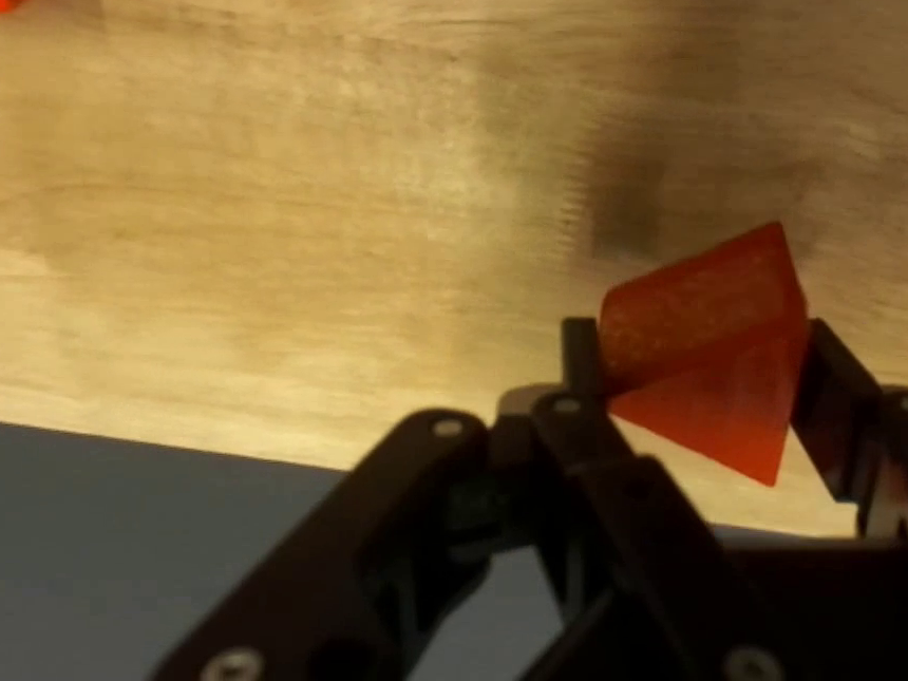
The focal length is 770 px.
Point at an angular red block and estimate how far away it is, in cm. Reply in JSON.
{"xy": [701, 320], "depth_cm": 15.7}
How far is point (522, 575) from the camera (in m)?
0.299
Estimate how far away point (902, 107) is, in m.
0.180
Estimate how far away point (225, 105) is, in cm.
18.7
